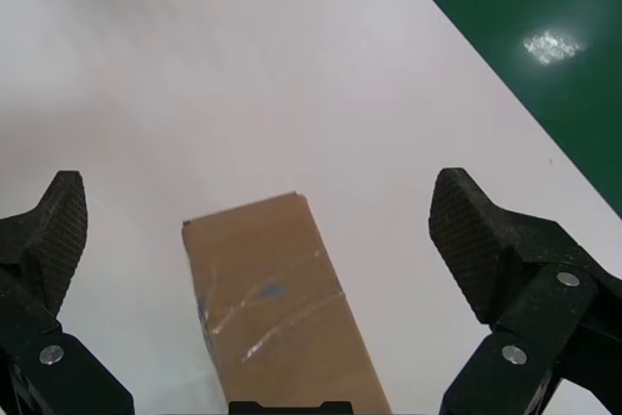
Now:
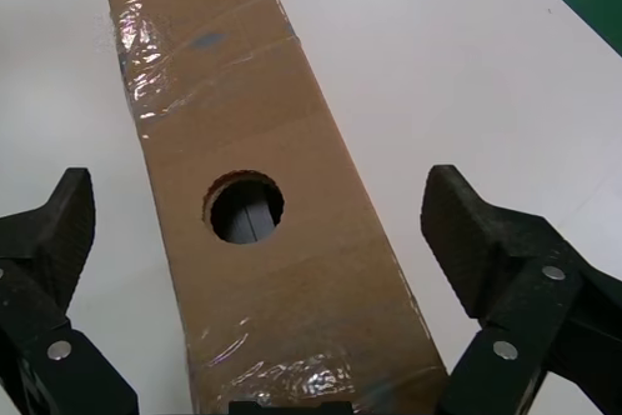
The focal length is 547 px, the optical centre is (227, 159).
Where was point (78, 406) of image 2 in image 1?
on the gripper
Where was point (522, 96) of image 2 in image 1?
hidden
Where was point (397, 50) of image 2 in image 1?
[408, 189]
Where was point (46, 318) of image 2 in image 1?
on the gripper
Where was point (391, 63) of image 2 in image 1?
[401, 201]
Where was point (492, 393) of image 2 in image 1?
on the gripper
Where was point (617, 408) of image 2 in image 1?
on the gripper
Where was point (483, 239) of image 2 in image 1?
on the gripper
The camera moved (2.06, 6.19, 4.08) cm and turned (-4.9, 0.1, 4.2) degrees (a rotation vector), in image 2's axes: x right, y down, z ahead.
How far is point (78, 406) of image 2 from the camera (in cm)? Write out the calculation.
Same point in image 1: it moves with the camera, so can't triangulate
Estimated depth ≈ 7.4 cm
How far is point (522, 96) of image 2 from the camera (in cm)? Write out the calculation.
Same point in image 1: hidden, so can't triangulate
Estimated depth ≈ 40.9 cm
